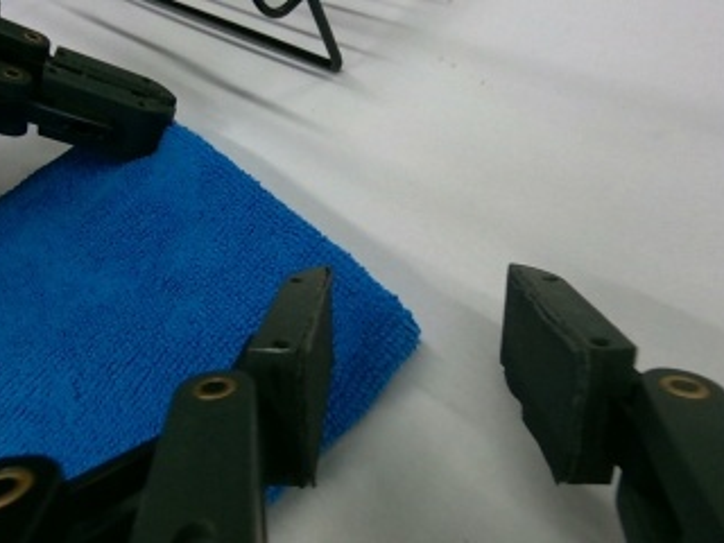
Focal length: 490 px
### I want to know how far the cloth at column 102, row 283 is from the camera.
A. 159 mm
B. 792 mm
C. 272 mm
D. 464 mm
A.

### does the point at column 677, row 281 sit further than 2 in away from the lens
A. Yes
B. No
A.

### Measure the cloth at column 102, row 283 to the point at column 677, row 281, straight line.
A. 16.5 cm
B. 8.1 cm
A.

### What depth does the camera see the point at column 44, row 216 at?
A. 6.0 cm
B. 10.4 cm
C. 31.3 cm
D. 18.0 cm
D.

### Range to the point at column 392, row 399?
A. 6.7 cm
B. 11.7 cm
B.

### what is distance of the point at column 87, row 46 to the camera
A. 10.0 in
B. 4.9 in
A.

